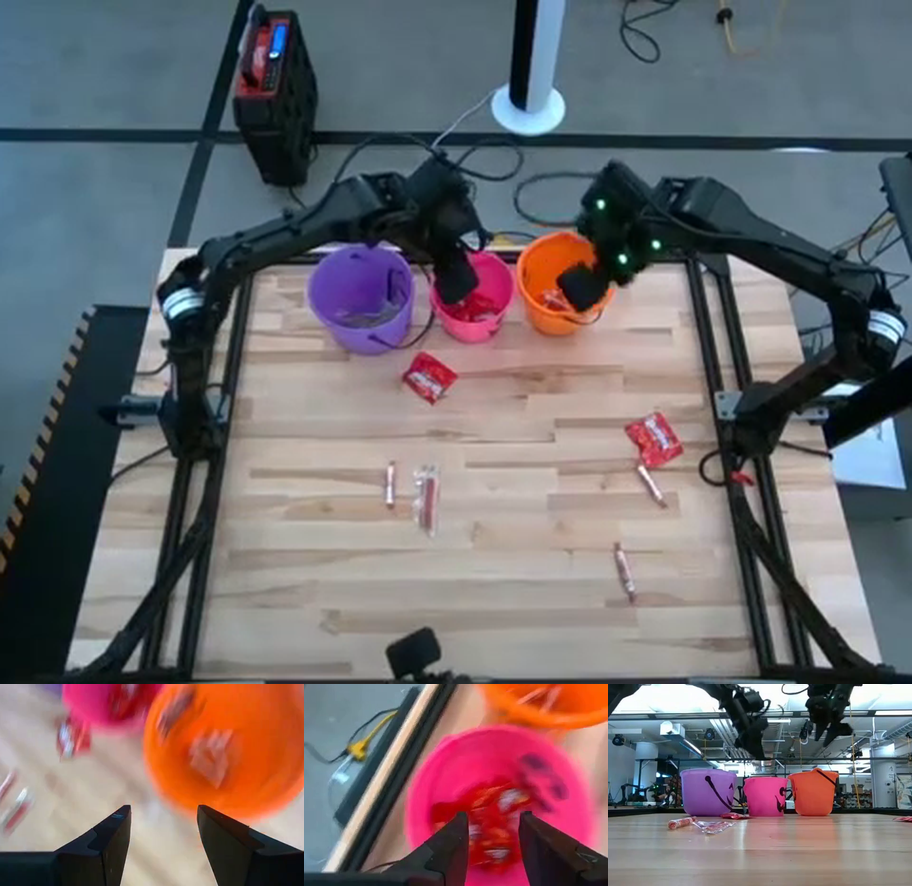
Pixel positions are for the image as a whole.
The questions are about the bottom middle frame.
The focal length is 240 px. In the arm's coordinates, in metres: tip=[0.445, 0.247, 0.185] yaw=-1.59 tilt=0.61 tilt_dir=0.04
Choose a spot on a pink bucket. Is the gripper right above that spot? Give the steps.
Pink bucket: pixel (482, 756)
Where the gripper would land: (488, 836)
Error right in the picture ≈ -0.005 m
Error up in the picture ≈ 0.074 m
Picture right, in the arm's axes = (cos(yaw), sin(yaw)) = (cos(-1.59), sin(-1.59)) = (-0.019, -1.000)
Picture up, in the arm's axes = (-sin(yaw), cos(yaw)) = (1.000, -0.019)
Move = error right * picture right + error up * picture up = -0.005 * (-0.019, -1.000) + 0.074 * (1.000, -0.019) = (0.074, 0.004) m
New position = tip + move = (0.445, 0.247) + (0.074, 0.004) = (0.519, 0.251) m
Distance to move = sqrt(0.074^2 + 0.004^2) = 0.074 m
Lined up (within 0.02 m)? 0.074 >= 0.02, so no
